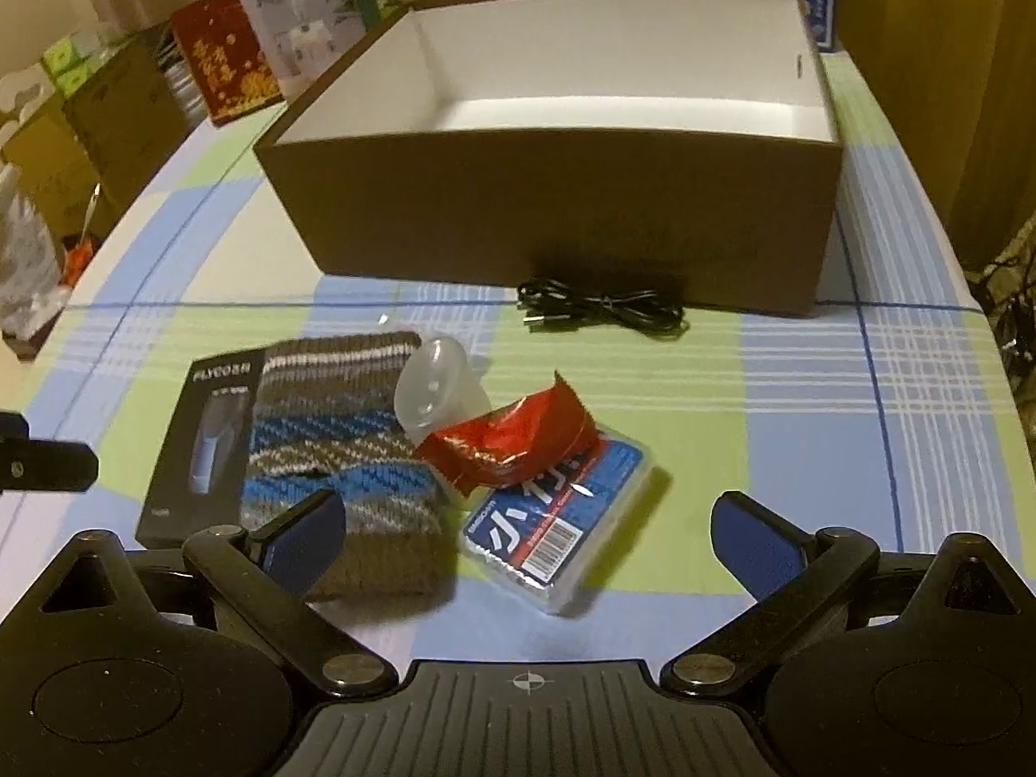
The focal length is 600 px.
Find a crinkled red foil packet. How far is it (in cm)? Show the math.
Position in the image: (513, 444)
Endpoints: (442, 474), (584, 407)
Size in the image = √((584 − 442)² + (474 − 407)²) = 157 px
Physical size ≈ 6.8 cm
Depth = focal length × physical size / size in the image = 600 × 6.8 / 157 = 26.0 cm
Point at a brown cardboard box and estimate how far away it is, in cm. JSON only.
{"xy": [128, 120], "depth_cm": 107.9}
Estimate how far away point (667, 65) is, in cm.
46.1
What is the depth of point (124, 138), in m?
1.072
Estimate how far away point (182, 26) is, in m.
0.545
